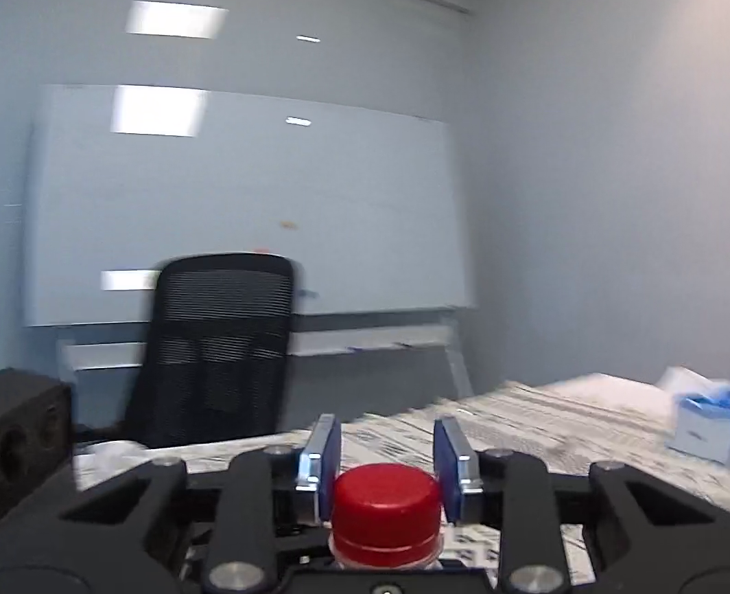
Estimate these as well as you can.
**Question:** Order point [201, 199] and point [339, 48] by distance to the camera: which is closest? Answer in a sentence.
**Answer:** Point [201, 199] is nearer the lens.

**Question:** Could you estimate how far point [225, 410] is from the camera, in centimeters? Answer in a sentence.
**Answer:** It's about 103 cm away.

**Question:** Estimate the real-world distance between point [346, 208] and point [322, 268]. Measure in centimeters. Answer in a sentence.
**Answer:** I'd say 27 cm.

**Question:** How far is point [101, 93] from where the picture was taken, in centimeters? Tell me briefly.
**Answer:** Around 164 cm.

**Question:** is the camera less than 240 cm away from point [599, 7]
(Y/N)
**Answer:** Y

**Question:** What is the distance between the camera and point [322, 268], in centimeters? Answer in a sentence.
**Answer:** The camera is 197 cm from point [322, 268].

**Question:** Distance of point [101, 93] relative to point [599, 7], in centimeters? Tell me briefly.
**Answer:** Around 203 cm, point to point.

